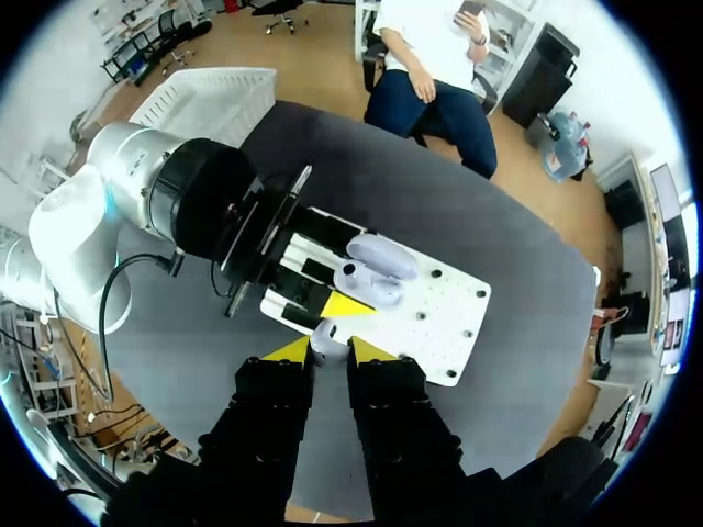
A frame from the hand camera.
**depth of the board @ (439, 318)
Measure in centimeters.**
28.7 centimeters

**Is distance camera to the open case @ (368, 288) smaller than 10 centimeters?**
no

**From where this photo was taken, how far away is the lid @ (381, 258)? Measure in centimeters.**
14.0 centimeters

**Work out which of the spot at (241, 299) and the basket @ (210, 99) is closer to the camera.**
the spot at (241, 299)

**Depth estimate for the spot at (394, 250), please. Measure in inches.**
5.6 inches

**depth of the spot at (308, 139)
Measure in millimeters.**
356 millimeters

